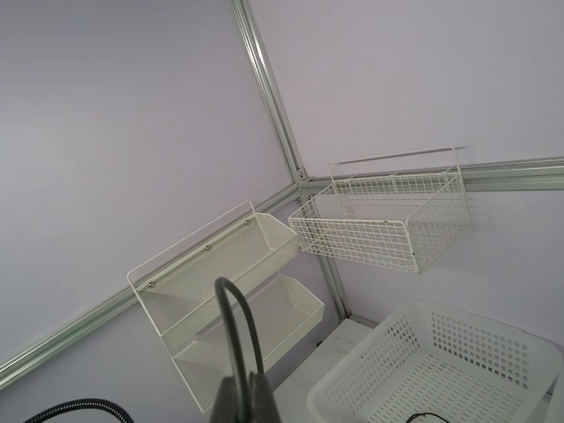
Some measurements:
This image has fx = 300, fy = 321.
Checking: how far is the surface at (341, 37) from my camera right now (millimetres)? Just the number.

572

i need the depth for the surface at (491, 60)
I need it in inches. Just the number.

17.3

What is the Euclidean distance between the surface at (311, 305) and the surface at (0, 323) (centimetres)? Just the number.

61.2

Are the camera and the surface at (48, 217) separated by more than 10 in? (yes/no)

Yes.

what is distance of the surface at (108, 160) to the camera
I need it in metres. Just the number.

0.551

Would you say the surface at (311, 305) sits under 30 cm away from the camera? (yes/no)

No.

